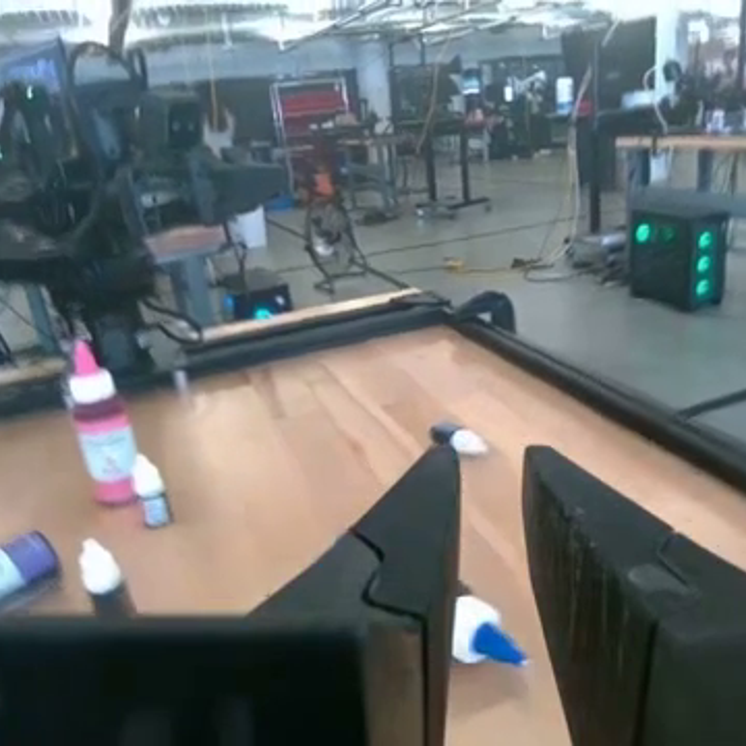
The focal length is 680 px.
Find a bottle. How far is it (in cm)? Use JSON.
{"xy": [100, 421], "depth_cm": 47.1}
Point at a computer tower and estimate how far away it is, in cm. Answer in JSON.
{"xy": [676, 231], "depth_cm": 332.6}
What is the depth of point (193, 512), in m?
0.470
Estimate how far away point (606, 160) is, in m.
3.966
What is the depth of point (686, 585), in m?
0.063
